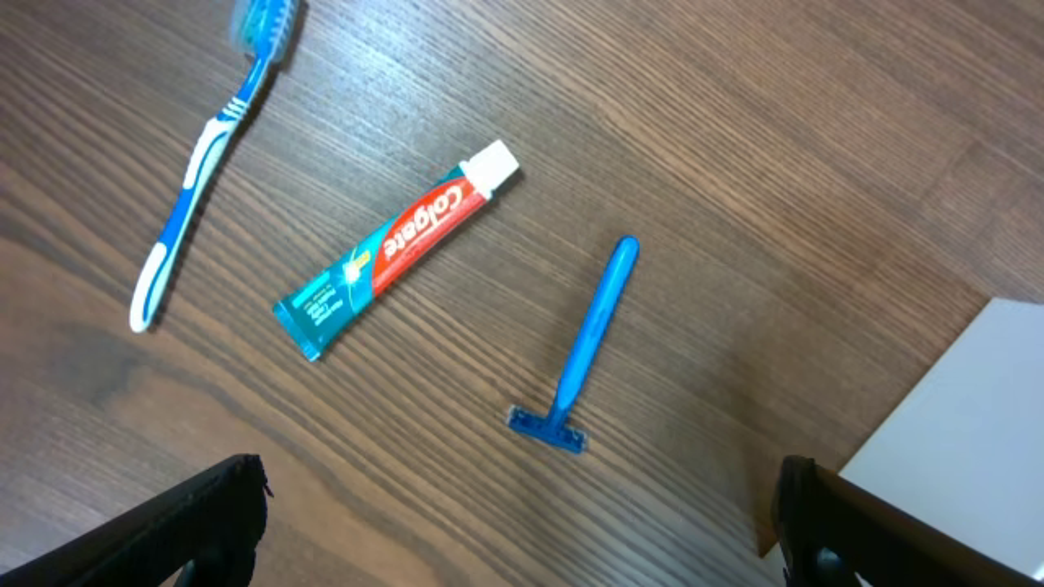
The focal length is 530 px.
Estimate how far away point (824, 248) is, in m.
0.267
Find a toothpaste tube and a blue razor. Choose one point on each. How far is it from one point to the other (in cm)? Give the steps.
Toothpaste tube: at (317, 312), depth: about 26.3 cm
Blue razor: at (548, 429), depth: about 26.8 cm
Difference across the image: about 13.0 cm
Depth difference = 26.8 - 26.3 = 0.5 cm
Total distance = sqrt(difference across the image^2 + depth difference^2) = sqrt(13.0^2 + 0.5^2) = 13.0 cm
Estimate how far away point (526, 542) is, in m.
0.289
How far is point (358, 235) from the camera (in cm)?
26.8
